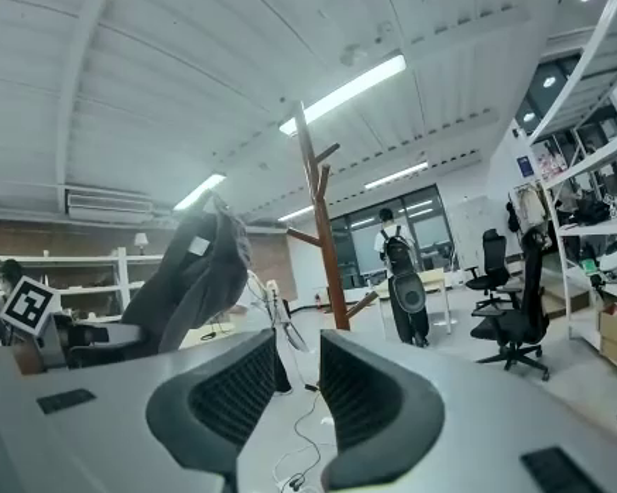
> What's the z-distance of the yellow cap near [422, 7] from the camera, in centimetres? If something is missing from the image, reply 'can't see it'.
can't see it
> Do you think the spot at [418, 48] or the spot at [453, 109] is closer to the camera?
The spot at [418, 48] is closest.
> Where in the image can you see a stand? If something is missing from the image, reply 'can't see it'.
[326, 229]
